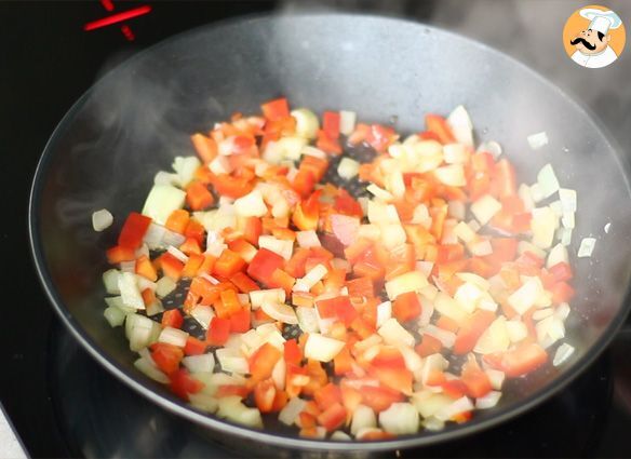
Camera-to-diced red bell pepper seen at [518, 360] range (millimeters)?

About 488 mm from the camera.

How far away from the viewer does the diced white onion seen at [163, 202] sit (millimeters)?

Looks like 546 mm.

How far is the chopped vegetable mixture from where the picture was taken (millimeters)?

The depth is 521 mm.

